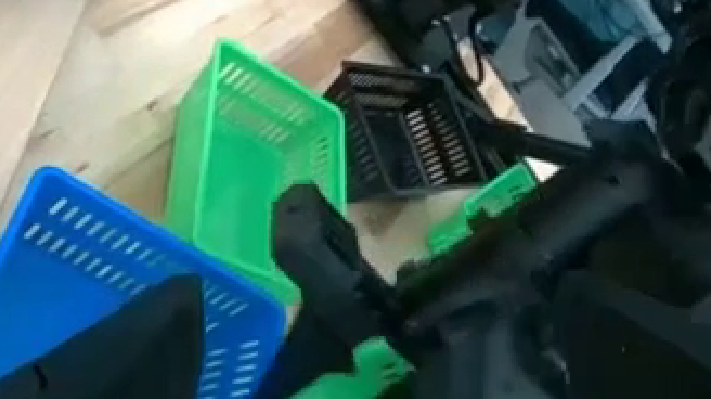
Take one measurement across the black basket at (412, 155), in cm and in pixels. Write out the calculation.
Real span ≈ 11.5 cm
Opposite edges: (391, 67), (419, 194)
Apparent span = √((419 − 391)² + (194 − 67)²) = 130 px
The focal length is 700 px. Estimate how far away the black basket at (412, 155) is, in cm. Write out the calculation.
Depth = focal length × real span ÷ apparent span = 700 × 11.5 ÷ 130 = 61.9 cm
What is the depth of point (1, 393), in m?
0.068
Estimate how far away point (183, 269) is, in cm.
37.2
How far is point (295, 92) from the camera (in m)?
0.495
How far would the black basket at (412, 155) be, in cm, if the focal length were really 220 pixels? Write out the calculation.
Depth = focal length × real span ÷ apparent span = 220 × 11.5 ÷ 130 = 19.5 cm
